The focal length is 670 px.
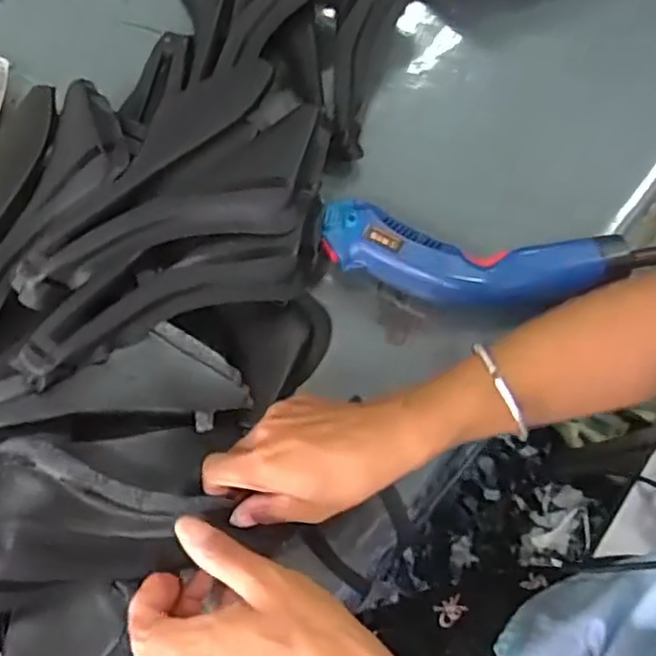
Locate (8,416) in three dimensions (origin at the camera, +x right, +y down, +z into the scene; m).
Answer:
(-0.190, 0.053, 0.396)

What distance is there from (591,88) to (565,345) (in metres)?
0.777

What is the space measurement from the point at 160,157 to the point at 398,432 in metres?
0.262

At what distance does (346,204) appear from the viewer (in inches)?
19.36

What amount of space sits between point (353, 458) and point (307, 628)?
8.9 cm

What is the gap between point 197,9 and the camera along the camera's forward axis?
23.44 inches

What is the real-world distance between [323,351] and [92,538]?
199 mm

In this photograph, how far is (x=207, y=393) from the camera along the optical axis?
0.450 m

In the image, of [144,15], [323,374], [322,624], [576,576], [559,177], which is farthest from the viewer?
[559,177]

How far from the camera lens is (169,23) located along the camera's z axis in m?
0.597

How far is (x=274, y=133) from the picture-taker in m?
0.487

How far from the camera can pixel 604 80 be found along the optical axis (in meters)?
0.999

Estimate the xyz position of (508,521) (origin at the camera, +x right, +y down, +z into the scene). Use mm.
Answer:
(284, 303, 1044)

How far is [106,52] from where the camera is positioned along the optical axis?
60.0 centimetres

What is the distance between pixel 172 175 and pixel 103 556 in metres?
0.258

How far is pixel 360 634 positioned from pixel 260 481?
0.096 metres

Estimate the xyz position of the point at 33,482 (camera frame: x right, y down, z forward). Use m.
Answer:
(-0.165, 0.086, 0.373)

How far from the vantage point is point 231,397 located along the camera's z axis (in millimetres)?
453

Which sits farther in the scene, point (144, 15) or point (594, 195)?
point (594, 195)

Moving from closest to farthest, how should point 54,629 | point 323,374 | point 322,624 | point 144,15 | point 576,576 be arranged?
1. point 322,624
2. point 54,629
3. point 323,374
4. point 576,576
5. point 144,15

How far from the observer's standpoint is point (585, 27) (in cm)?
91.7

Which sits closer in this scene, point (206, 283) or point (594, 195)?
point (206, 283)

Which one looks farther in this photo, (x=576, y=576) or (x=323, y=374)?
(x=576, y=576)
